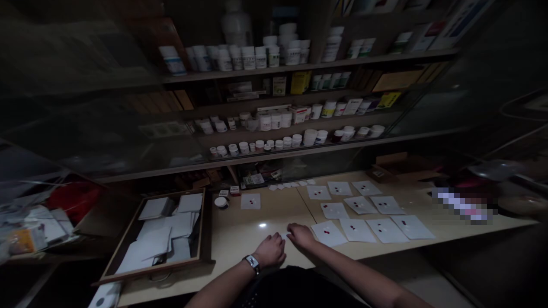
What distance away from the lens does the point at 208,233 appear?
1.817 feet

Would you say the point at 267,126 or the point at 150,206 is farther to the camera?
the point at 150,206

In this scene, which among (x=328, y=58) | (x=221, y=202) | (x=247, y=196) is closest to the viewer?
(x=328, y=58)

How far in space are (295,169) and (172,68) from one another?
0.717m

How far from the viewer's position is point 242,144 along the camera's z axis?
52.9cm

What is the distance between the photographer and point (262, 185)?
0.777 metres

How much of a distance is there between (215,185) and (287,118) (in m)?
0.597

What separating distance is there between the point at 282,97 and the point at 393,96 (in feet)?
1.357

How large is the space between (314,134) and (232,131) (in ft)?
1.062

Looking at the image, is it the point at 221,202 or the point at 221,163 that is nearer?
the point at 221,163

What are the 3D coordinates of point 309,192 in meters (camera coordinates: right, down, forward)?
(0.180, 0.266, 0.755)

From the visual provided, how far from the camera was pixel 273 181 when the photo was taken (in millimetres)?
779

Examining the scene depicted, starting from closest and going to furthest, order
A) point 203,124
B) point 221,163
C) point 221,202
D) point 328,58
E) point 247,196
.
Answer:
point 328,58 → point 203,124 → point 221,163 → point 221,202 → point 247,196

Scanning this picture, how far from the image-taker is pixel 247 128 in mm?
490

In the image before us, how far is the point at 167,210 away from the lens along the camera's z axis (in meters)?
0.569

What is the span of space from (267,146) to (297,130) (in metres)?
0.151

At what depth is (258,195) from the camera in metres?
0.717

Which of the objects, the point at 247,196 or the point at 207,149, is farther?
the point at 247,196

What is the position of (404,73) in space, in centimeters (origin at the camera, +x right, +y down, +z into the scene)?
(41.3, -34.3, 50.0)

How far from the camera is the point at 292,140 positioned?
57.6cm

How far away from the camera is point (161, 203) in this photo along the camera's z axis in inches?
22.46

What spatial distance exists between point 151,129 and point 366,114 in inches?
33.02

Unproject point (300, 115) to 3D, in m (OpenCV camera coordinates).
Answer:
(0.095, -0.189, 0.521)
